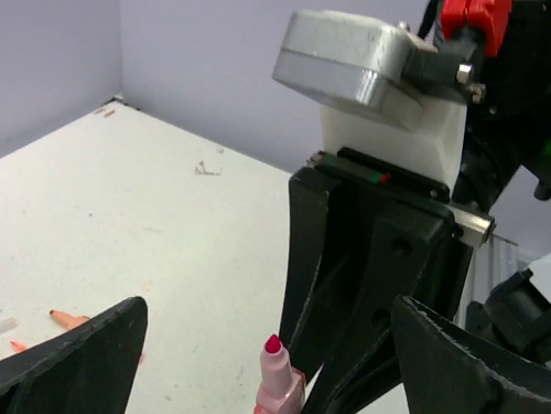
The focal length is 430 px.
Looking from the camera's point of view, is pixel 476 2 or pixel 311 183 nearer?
pixel 476 2

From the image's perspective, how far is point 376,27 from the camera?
0.389 ft

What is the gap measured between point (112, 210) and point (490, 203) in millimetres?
549

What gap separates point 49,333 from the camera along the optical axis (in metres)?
0.47

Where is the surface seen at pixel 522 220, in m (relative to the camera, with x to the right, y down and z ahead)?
(0.432, 0.023, 0.724)

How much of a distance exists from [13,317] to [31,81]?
1.328 feet

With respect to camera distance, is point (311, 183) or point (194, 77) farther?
point (194, 77)

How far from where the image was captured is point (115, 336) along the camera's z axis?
12.1 cm

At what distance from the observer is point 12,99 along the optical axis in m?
0.69

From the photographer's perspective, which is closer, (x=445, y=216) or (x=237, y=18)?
(x=445, y=216)

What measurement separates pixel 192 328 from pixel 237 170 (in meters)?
0.34

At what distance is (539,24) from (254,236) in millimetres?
516

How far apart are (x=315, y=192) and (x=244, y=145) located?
72.3cm

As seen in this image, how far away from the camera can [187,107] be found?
885 mm

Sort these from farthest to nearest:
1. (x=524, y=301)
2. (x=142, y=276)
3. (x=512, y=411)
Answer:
1. (x=142, y=276)
2. (x=524, y=301)
3. (x=512, y=411)

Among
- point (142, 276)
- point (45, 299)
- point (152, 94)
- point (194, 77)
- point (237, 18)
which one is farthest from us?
point (152, 94)

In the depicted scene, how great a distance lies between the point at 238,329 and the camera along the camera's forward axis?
51.5 cm

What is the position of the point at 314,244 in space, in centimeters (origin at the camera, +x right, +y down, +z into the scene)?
(1.6, 1.5, 17.4)

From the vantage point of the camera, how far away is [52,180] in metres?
0.66

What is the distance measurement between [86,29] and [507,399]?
0.86 metres

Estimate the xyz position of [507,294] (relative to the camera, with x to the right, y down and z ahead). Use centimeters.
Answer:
(25.7, 9.6, 45.5)

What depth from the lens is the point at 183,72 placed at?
849 mm

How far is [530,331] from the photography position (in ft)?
1.40
